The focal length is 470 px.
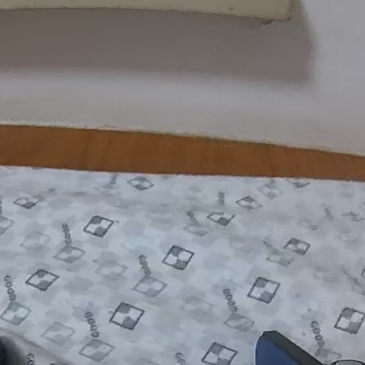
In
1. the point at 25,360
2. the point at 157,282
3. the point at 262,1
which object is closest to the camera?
the point at 25,360

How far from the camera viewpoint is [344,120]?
0.301m

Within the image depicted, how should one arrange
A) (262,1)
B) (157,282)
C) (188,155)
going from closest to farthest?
(157,282)
(262,1)
(188,155)

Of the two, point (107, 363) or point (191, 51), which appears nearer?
point (107, 363)

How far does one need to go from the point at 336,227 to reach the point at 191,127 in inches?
5.16

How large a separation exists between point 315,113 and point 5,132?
0.639 ft

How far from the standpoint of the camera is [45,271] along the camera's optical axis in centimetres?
18.0

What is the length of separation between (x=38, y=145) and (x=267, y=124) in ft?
0.463

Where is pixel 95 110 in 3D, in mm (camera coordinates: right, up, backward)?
(-55, 46, -307)

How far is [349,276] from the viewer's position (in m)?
0.184

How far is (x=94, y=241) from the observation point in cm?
19.3

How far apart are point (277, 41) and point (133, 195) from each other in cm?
13.4

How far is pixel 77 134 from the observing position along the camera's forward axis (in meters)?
0.299

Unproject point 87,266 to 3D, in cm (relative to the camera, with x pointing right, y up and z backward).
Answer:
(-3.6, -3.2, -18.3)

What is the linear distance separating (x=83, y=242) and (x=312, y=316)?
9.3 centimetres

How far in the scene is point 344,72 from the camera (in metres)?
0.286

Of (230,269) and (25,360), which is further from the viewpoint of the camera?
(230,269)

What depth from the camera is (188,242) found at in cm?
19.5

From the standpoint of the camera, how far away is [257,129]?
30.9cm

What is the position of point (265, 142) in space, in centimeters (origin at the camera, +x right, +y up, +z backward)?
(5.3, 2.6, -31.1)

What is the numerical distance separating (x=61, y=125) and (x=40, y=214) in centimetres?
11.8

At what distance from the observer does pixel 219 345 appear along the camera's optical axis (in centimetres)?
15.6

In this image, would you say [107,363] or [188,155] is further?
[188,155]
